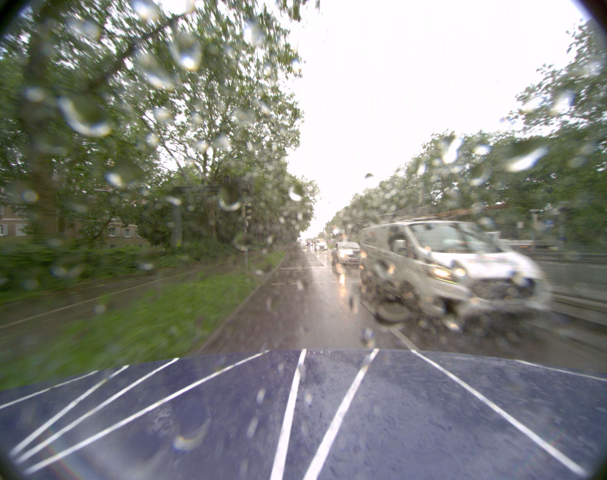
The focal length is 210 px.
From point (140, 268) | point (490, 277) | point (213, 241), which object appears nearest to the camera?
point (490, 277)

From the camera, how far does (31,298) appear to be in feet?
17.5

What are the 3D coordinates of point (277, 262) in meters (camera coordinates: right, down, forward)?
(-1.86, 1.38, 14.69)

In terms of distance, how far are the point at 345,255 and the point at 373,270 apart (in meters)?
6.42

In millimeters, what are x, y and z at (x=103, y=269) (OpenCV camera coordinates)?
(-7109, 970, 7541)

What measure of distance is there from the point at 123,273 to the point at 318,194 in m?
33.7

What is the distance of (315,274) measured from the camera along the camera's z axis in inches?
400

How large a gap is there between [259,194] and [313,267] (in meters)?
12.3

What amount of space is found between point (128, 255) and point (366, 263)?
29.3 feet

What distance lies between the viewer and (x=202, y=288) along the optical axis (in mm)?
6034

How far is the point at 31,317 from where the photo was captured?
173 inches

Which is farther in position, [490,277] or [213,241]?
[213,241]

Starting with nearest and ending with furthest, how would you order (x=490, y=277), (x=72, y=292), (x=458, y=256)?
1. (x=490, y=277)
2. (x=458, y=256)
3. (x=72, y=292)

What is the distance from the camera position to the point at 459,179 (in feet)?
122

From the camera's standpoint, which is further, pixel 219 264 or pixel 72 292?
pixel 219 264

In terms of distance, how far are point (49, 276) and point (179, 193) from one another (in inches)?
331

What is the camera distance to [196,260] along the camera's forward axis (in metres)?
13.9

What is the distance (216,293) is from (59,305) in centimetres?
383

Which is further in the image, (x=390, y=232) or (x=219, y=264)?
(x=219, y=264)

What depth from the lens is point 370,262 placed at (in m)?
6.14

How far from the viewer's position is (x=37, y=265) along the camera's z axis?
215 inches

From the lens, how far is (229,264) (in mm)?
13757

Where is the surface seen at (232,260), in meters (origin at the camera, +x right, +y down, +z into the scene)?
(-5.60, 1.40, 16.60)
